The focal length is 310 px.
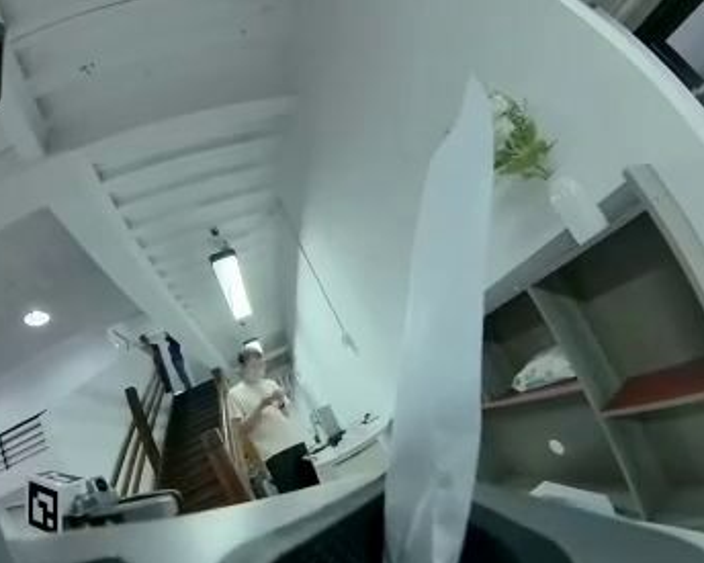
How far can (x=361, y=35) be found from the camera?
913 mm

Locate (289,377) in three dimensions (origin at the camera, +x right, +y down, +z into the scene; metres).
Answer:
(-1.090, 1.615, 5.081)

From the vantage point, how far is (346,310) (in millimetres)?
1872

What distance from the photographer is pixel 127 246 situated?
5.947 feet

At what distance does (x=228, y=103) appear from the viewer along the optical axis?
59.11 inches

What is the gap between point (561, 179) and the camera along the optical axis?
43.6 centimetres

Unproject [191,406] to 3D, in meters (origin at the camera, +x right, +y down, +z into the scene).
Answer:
(-2.765, 2.018, 4.741)

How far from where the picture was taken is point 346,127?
46.54 inches

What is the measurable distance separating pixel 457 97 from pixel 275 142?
1552mm

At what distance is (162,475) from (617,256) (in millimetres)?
4951

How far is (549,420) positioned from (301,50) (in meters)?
1.79

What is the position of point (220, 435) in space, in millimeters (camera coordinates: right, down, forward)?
(-1141, 1246, 2334)

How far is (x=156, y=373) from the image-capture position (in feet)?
17.53

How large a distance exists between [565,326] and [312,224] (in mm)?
1630

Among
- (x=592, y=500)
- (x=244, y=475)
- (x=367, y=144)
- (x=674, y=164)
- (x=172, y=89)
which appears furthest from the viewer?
(x=244, y=475)

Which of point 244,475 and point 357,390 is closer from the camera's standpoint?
point 357,390

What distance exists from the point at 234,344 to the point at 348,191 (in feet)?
12.13

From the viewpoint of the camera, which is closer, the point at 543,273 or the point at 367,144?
the point at 543,273

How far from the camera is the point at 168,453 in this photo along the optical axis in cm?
379.1

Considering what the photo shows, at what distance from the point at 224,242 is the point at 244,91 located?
4.304 ft

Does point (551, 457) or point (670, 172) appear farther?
point (551, 457)

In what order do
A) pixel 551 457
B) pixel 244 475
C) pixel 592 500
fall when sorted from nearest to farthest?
pixel 592 500
pixel 551 457
pixel 244 475

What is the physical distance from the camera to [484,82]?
0.58 m
